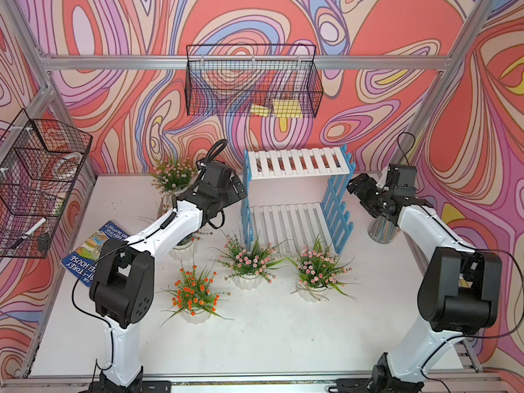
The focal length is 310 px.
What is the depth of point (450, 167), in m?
0.932
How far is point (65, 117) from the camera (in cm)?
103.2
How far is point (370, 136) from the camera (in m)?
1.148
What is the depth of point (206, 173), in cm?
72.9
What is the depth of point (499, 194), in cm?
77.1
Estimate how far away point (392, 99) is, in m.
1.037
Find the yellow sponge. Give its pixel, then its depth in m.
(280, 110), 0.850 m
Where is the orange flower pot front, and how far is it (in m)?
(191, 299), 0.752 m
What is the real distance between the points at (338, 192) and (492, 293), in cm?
51.8
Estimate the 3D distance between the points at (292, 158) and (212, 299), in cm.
44.2
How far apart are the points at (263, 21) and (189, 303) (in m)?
0.775
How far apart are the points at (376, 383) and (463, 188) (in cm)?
59.7
